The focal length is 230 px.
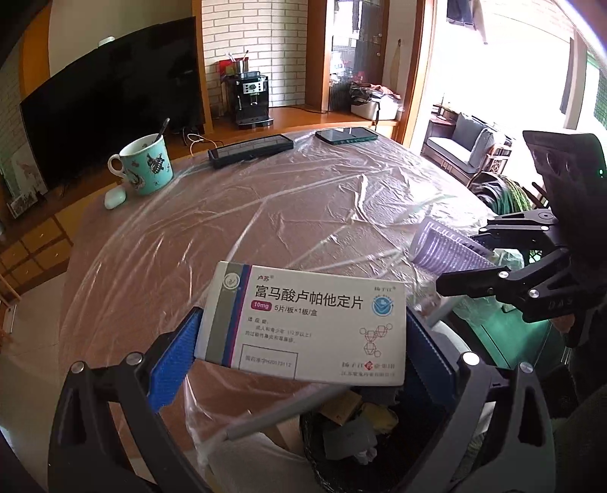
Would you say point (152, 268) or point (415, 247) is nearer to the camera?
point (415, 247)

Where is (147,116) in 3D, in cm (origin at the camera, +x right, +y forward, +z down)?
(-91.2, 98.8, -78.0)

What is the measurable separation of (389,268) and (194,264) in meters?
0.21

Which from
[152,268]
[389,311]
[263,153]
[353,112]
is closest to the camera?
[389,311]

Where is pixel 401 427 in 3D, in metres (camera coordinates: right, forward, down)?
(0.186, 0.312, 0.334)

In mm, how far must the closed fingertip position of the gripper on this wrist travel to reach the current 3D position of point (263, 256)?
125

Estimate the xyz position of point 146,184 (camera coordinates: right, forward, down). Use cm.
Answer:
(-25.4, 31.1, -10.5)

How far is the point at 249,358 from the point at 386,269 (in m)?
0.19

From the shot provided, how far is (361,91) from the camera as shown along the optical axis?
135.7 centimetres

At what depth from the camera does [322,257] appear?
24.7 centimetres

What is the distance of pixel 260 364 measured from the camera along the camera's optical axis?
87 millimetres

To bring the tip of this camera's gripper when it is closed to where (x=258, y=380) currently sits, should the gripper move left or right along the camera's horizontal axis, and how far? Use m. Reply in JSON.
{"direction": "left", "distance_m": 0.034}

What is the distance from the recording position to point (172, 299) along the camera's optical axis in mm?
203

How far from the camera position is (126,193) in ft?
1.09

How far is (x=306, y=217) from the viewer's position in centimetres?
28.9

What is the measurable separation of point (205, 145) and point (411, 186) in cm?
116.1

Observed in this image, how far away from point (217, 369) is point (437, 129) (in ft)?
9.25

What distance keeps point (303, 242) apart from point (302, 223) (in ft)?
0.10

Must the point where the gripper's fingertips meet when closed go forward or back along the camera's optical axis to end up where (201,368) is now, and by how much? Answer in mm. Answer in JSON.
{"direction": "forward", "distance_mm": 31}

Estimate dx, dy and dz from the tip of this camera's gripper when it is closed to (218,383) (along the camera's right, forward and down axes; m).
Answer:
(-0.066, 0.024, 0.073)

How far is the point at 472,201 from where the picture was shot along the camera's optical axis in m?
0.34

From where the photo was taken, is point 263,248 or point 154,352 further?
point 263,248

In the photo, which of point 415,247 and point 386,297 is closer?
point 386,297

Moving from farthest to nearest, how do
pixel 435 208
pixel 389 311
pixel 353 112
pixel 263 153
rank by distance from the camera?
pixel 353 112 → pixel 263 153 → pixel 435 208 → pixel 389 311

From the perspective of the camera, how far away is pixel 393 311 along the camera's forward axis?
9.7 centimetres

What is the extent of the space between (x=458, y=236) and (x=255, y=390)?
19.7 cm

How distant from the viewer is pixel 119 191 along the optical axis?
30.9 cm
